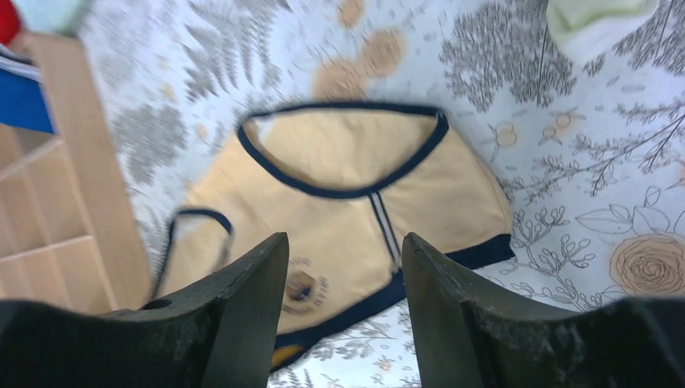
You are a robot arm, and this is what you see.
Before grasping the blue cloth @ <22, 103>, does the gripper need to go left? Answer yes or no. Yes
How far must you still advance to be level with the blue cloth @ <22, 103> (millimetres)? 239 mm forward.
